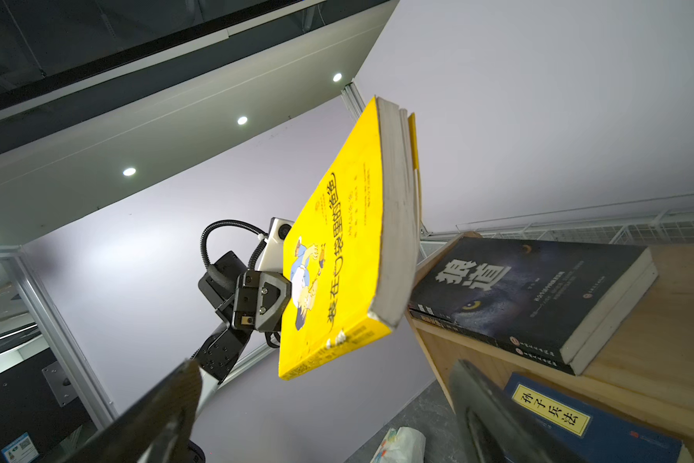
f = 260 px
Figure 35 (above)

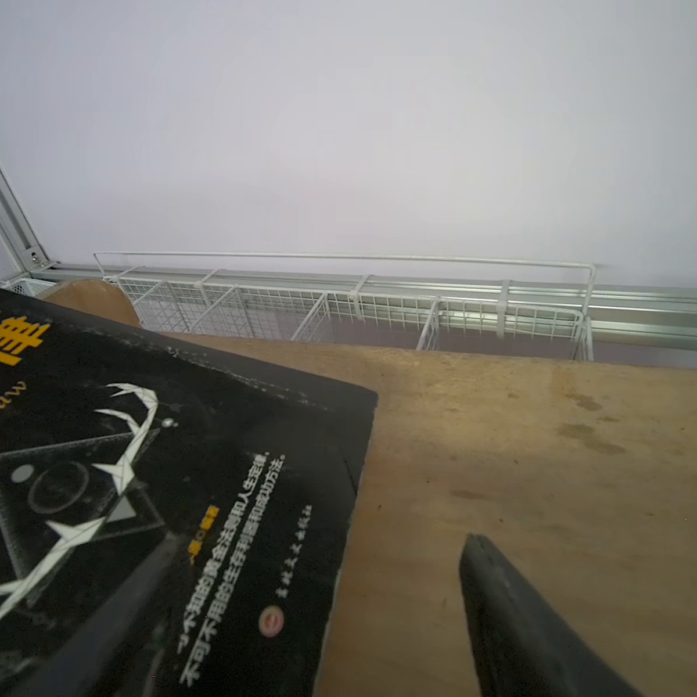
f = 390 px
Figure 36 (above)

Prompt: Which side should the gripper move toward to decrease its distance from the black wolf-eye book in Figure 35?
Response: right

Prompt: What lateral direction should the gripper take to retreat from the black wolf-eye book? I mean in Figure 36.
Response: right

